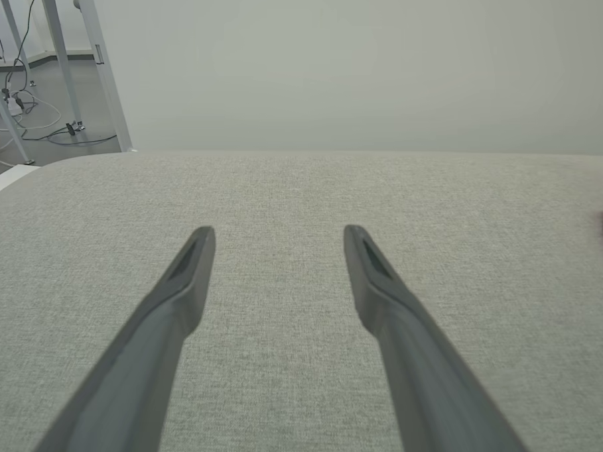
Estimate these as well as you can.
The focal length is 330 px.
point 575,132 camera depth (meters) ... 0.674
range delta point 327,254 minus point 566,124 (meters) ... -0.397
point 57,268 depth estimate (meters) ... 0.240
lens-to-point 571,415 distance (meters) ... 0.185
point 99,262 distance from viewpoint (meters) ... 0.245
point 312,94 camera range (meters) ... 0.616
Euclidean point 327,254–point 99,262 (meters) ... 0.185
